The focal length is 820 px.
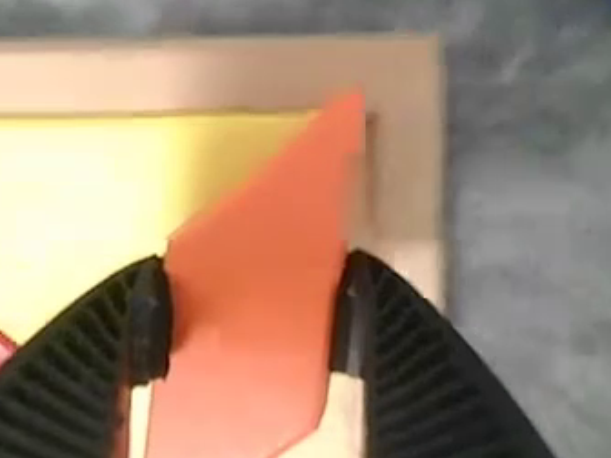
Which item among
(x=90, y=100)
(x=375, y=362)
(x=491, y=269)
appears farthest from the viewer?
(x=491, y=269)

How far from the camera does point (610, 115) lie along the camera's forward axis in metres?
0.143

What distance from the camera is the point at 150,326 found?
0.356ft

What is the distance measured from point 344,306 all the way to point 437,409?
2.7cm

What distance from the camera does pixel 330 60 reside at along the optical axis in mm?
129

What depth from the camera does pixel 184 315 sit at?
0.122m

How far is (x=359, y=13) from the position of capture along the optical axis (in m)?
0.135

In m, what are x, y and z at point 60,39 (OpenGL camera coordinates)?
(-0.042, 0.032, -0.138)

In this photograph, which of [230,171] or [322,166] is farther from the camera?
[230,171]

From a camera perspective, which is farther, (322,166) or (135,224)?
(135,224)

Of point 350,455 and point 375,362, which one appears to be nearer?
point 375,362

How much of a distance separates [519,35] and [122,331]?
8.0 cm

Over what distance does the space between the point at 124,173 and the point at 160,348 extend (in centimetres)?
3.9

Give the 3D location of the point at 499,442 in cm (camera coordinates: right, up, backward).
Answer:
(2.0, -2.2, -9.2)

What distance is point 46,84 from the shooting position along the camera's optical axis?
131mm

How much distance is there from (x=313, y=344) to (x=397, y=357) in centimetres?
2.0

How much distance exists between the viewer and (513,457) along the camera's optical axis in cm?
9.0

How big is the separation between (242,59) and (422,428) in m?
0.064

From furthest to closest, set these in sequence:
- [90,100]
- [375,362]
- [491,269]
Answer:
[491,269] > [90,100] > [375,362]

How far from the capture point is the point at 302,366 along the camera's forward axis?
12.3 cm

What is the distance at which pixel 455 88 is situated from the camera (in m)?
0.141

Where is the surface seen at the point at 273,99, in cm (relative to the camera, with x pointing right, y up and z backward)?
(-0.5, 2.1, -13.2)

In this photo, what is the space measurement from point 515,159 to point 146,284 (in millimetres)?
70
